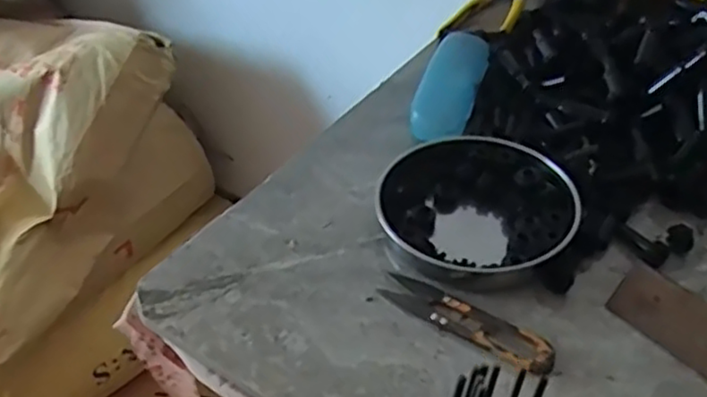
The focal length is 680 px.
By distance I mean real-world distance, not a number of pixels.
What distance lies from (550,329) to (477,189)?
0.425 feet

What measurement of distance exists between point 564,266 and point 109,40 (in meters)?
0.946

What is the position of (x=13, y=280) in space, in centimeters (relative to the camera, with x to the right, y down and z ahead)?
(-51.9, 12.5, 104.4)

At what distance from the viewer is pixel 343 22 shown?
2095 mm

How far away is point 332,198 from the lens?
0.536 m

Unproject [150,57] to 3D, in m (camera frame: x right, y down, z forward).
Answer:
(-0.343, -0.238, 1.156)

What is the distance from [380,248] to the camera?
505 mm

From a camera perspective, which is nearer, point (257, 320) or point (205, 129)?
point (257, 320)

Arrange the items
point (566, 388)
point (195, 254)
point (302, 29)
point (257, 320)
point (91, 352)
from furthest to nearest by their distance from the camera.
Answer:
point (302, 29) → point (91, 352) → point (195, 254) → point (257, 320) → point (566, 388)

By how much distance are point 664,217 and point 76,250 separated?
38.71 inches

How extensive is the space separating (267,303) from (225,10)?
154.4 centimetres

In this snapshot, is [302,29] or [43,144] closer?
[43,144]

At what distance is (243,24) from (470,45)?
4.436 ft

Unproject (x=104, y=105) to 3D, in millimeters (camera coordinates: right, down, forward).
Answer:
(-409, -153, 1121)

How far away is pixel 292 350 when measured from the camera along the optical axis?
0.432 meters

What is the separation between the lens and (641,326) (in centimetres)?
43.0

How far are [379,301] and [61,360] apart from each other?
946 mm

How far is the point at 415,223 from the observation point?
1.660ft

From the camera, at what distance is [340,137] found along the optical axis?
0.592 meters

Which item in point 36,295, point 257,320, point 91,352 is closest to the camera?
point 257,320

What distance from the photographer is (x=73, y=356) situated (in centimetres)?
122.0

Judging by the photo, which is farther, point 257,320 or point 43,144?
point 43,144

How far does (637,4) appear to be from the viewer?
76.2 cm
